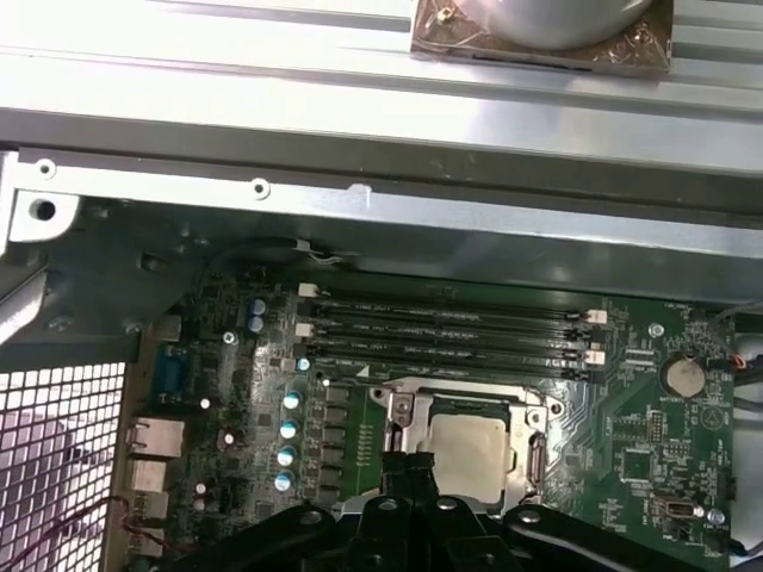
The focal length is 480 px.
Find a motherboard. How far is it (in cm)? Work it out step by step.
Position in the image: (584, 405)
Edge pixels: (150, 401), (730, 429)
Size in pixels = sqrt((730 - 150)^2 + (429 - 401)^2) = 581 px
True size: about 30.3 cm
Distance = focal length * true size / size in pixels = 480 * 30.3 / 581 = 25.0 cm
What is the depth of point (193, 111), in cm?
28.8
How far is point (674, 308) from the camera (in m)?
0.254
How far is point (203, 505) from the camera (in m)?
0.233
